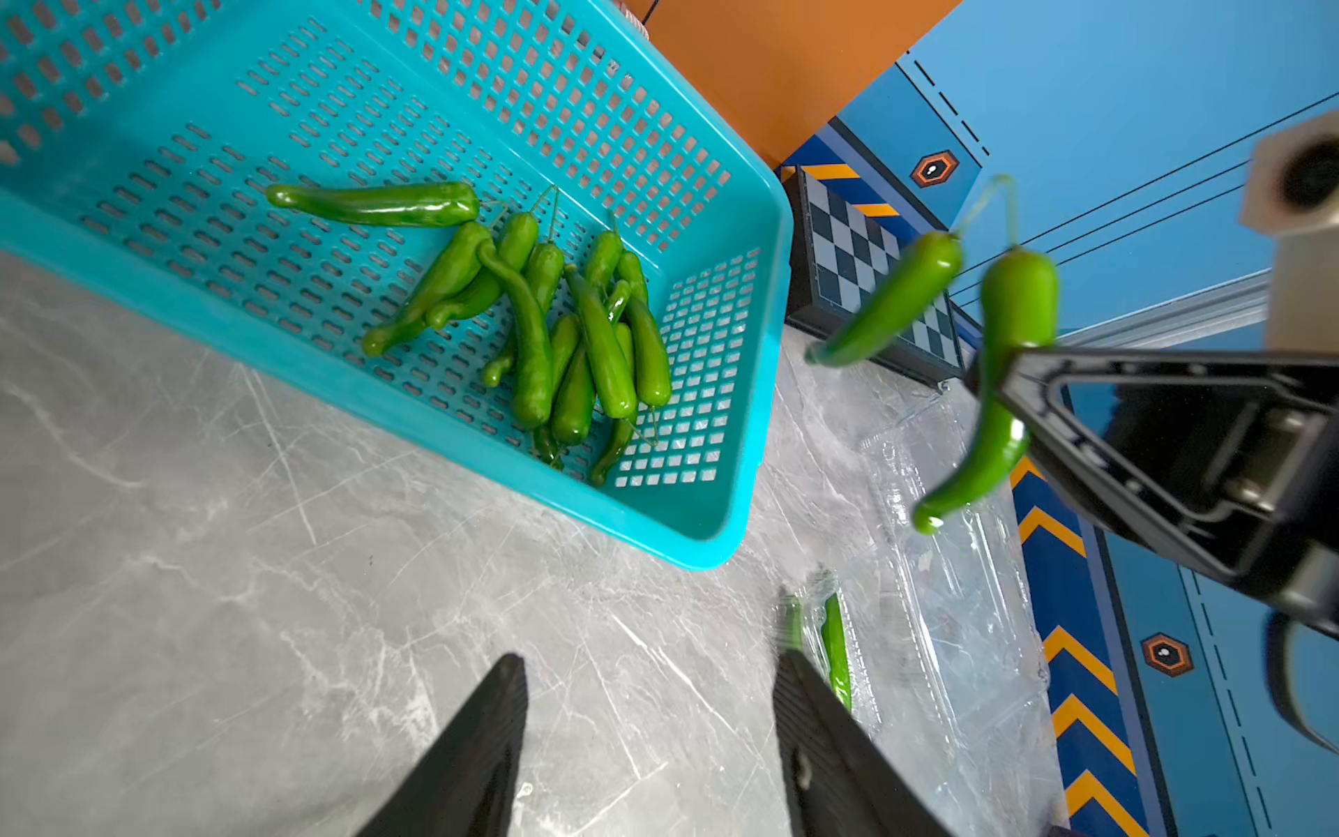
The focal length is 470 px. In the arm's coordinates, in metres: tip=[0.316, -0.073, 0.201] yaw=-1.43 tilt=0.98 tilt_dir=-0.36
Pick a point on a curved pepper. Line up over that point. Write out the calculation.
Curved pepper: pixel (453, 268)
Going straight down, the gripper lands at: (445, 628)
Offset right in the picture: about -0.026 m
Offset up in the picture: about 0.175 m
Picture right, in the arm's axes = (cos(yaw), sin(yaw)) = (cos(-1.43), sin(-1.43)) = (0.140, -0.990)
Picture up, in the arm's axes = (-sin(yaw), cos(yaw)) = (0.990, 0.140)
Move = offset right * picture right + offset up * picture up = -0.026 * (0.140, -0.990) + 0.175 * (0.990, 0.140) = (0.170, 0.050) m
Target = tip + move = (0.316, -0.073) + (0.170, 0.050) = (0.486, -0.023) m
Length of the move = sqrt(0.170^2 + 0.050^2) = 0.177 m
Lined up before moving (within 0.02 m)? 0.177 >= 0.02, so no
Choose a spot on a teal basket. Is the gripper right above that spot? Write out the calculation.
Teal basket: pixel (169, 106)
Going straight down, the gripper lands at: (445, 628)
Offset right in the picture: about -0.156 m
Offset up in the picture: about 0.221 m
Picture right, in the arm's axes = (cos(yaw), sin(yaw)) = (cos(-1.43), sin(-1.43)) = (0.140, -0.990)
Picture up, in the arm's axes = (-sin(yaw), cos(yaw)) = (0.990, 0.140)
Move = offset right * picture right + offset up * picture up = -0.156 * (0.140, -0.990) + 0.221 * (0.990, 0.140) = (0.197, 0.185) m
Target = tip + move = (0.316, -0.073) + (0.197, 0.185) = (0.513, 0.112) m
Length of the move = sqrt(0.197^2 + 0.185^2) = 0.270 m
Lined up (within 0.02 m)? 0.270 >= 0.02, so no
